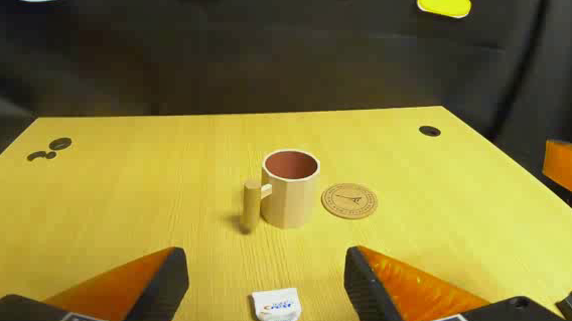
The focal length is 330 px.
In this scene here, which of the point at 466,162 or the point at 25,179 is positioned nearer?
the point at 25,179

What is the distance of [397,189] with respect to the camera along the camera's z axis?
20.78 inches

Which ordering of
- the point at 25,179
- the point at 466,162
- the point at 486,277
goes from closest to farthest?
the point at 486,277 < the point at 25,179 < the point at 466,162

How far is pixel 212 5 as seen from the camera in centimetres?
51.8

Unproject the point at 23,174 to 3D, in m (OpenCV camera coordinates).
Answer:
(-0.485, 0.055, 0.458)

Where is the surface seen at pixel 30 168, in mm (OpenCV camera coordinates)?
(-482, 42, 476)

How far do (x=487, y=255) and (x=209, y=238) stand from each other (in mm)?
398

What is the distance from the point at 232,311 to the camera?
32.7 centimetres

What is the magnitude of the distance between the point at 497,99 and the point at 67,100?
1174 millimetres

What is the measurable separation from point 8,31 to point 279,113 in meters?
0.661

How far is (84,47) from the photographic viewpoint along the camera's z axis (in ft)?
1.699

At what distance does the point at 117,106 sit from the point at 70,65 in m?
0.152

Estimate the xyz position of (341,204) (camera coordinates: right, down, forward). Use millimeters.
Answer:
(86, 80, 492)

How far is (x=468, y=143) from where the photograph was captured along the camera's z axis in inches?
26.25

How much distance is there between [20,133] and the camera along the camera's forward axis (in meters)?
0.593

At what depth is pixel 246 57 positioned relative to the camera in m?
0.621

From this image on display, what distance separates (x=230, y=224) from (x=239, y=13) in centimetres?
42.8

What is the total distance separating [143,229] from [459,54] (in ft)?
2.688

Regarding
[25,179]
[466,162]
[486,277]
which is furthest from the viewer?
[466,162]

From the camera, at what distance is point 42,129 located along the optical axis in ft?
1.953

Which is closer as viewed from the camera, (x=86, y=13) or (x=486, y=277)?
(x=486, y=277)

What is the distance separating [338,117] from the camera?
74.9cm

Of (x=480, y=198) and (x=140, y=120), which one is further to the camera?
(x=140, y=120)
